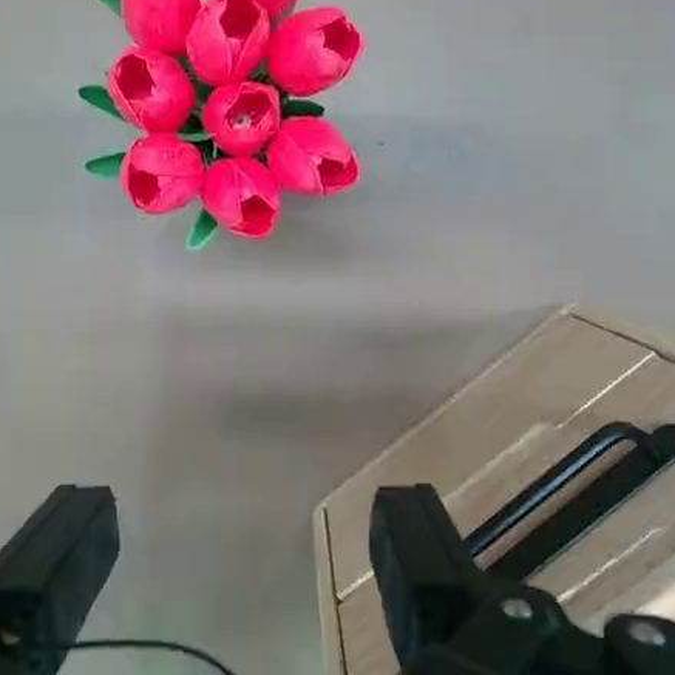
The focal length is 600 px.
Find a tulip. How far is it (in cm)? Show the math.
Pixel: (229, 105)
Edges: (203, 118), (280, 118)
Size in the image = 280 − 203 = 77 px
Actual size ≈ 3.3 cm
Distance = focal length × actual size / size in the image = 600 × 3.3 / 77 = 25.7 cm
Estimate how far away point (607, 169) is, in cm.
56.3
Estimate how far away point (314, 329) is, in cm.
59.3
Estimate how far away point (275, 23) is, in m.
0.261
